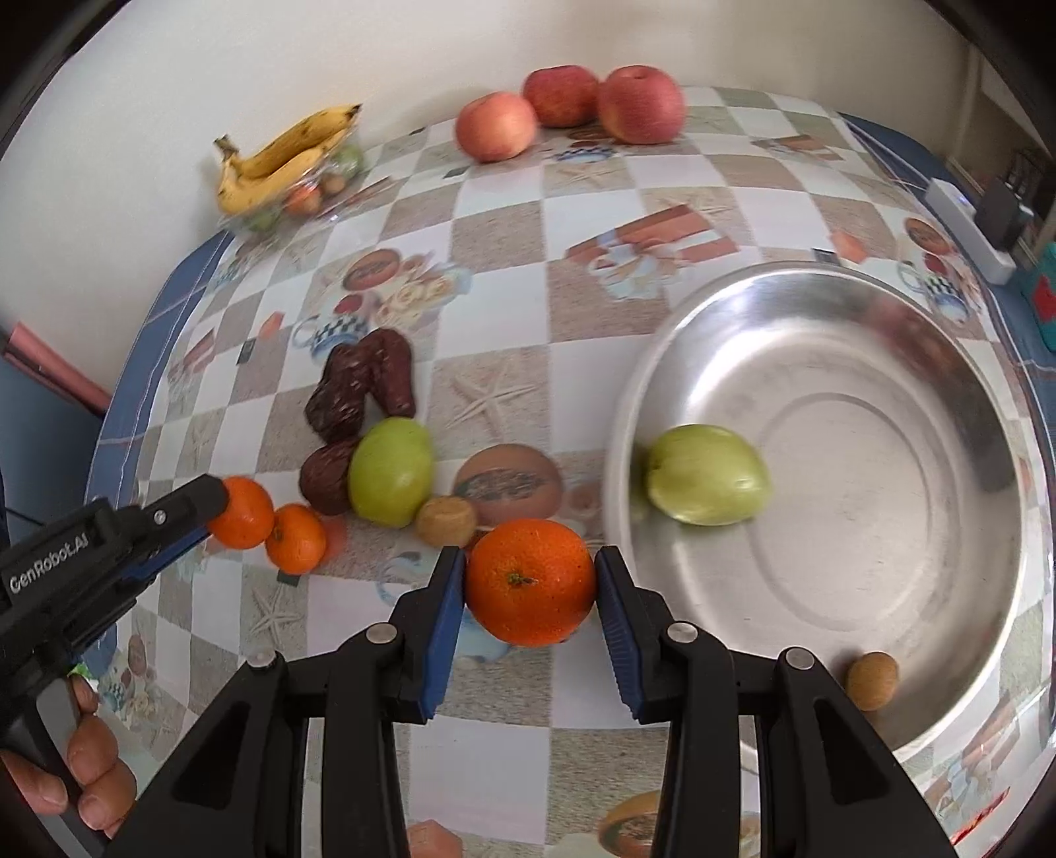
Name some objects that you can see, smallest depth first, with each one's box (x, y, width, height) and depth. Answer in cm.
- green fruit: [645, 424, 127, 101]; 12.7 cm
- small brown fruit: [415, 496, 62, 51]; 15.9 cm
- green fruit: [348, 417, 86, 111]; 15.9 cm
- dried red date: [299, 438, 61, 77]; 17.4 cm
- dried red date: [305, 380, 60, 64]; 18.0 cm
- dried red date: [358, 329, 58, 88]; 19.0 cm
- red apple: [455, 92, 83, 70]; 24.2 cm
- yellow banana: [217, 129, 129, 86]; 29.9 cm
- green fruit: [330, 143, 33, 35]; 31.6 cm
- small brown fruit: [320, 173, 27, 23]; 32.2 cm
- green fruit: [245, 207, 37, 26]; 33.8 cm

